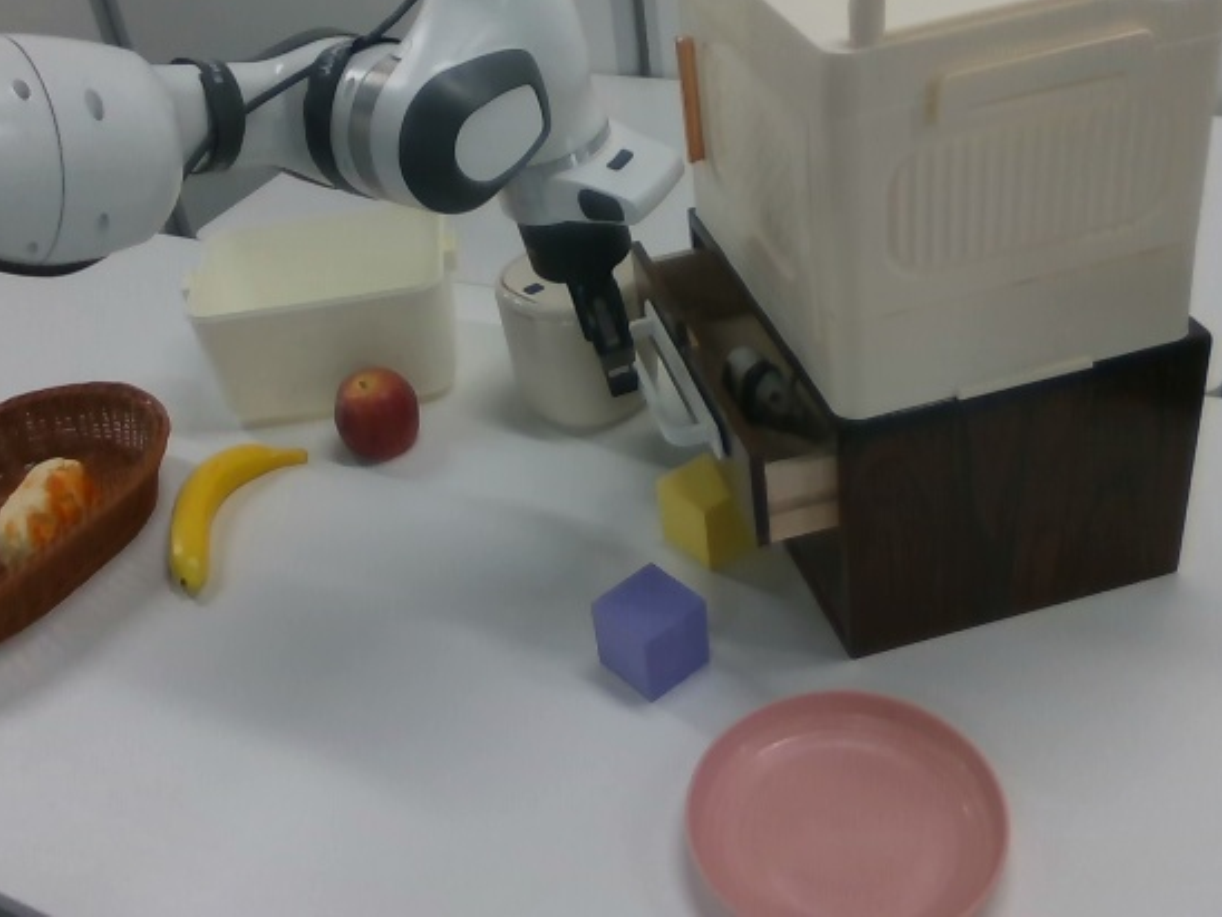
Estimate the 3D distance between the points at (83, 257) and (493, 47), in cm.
27.7
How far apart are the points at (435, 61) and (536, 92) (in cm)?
6.5
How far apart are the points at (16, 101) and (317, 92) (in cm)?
24.8
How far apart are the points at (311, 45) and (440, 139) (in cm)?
13.5
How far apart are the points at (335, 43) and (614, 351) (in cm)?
27.8
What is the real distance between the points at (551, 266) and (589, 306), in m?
0.039
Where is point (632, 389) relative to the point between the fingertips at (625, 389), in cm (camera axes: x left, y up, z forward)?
-0.5, 0.0, -1.3
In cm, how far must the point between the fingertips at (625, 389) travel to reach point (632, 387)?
1.7
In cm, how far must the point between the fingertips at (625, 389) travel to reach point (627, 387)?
1.7
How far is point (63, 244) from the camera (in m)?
0.621
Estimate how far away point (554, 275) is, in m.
0.934
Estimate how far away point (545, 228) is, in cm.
91.6
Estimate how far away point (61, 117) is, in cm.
60.1
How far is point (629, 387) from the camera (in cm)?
102.3
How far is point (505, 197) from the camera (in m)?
0.900
